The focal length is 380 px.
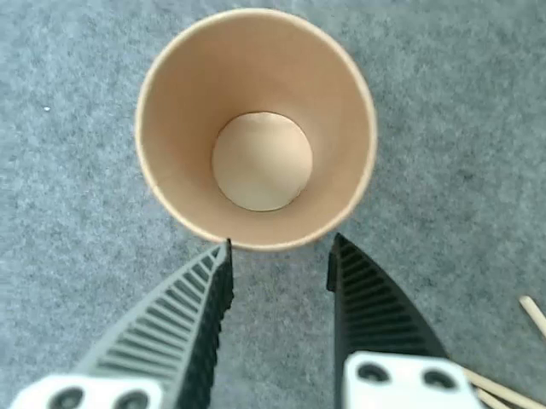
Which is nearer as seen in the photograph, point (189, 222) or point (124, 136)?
point (189, 222)

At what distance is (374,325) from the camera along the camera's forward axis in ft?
0.304

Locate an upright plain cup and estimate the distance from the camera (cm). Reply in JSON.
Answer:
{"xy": [257, 128], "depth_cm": 19.2}

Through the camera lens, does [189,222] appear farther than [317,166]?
No

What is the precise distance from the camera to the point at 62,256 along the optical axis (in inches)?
7.53

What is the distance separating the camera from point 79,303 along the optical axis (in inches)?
7.55

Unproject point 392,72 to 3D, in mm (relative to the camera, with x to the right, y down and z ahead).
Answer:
(62, -68, 197)

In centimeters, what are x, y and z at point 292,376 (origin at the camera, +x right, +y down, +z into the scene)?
(1.0, 8.6, 19.5)

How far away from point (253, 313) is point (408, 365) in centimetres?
12.4

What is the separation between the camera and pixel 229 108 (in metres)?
0.179

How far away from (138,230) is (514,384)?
209mm

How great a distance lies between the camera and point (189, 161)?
0.534 ft

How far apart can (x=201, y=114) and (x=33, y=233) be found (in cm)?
10.5

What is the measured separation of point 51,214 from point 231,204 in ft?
0.293

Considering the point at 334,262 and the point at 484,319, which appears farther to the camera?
the point at 484,319

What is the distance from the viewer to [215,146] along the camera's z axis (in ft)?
0.627

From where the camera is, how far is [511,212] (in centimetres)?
20.0

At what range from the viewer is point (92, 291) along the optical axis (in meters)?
0.192
